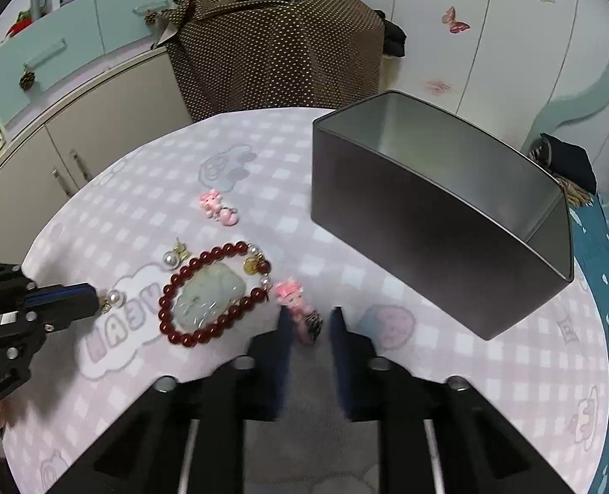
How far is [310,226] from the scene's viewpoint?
0.167 meters

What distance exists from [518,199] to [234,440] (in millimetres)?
204

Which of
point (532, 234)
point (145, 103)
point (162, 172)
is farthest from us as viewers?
point (145, 103)

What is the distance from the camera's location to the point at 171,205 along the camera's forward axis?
0.182m

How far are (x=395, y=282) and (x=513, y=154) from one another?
0.387ft

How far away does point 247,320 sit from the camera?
0.425 feet

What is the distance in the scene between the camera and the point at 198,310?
0.126 metres

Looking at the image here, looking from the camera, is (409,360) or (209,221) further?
(209,221)

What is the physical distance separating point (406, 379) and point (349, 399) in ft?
0.061

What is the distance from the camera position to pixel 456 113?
0.958 metres

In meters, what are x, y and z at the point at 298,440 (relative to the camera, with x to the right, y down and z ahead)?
(-0.003, 0.087, 0.094)

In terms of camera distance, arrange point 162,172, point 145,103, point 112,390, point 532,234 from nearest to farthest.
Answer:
point 112,390 < point 532,234 < point 162,172 < point 145,103

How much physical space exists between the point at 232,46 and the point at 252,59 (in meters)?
0.081

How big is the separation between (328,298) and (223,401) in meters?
0.087

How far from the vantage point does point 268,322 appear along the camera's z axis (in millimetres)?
129

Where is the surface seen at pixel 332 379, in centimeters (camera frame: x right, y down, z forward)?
(1.3, 6.3, 11.1)

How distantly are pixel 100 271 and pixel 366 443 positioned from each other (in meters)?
0.199

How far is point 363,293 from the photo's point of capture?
5.47 inches

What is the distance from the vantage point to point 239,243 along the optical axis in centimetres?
15.1

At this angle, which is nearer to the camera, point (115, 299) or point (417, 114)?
point (115, 299)

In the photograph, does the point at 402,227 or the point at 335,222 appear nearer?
the point at 402,227

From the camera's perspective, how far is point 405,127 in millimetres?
170

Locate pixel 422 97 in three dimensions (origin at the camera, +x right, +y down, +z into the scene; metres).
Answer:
(0.559, -0.716, 0.997)
